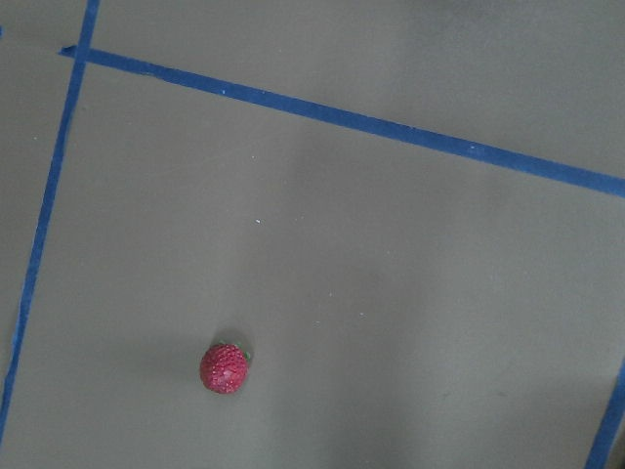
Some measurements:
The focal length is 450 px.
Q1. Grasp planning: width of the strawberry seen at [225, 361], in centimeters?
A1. I'd say 3.0 cm.

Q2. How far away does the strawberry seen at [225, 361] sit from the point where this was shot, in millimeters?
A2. About 286 mm from the camera.

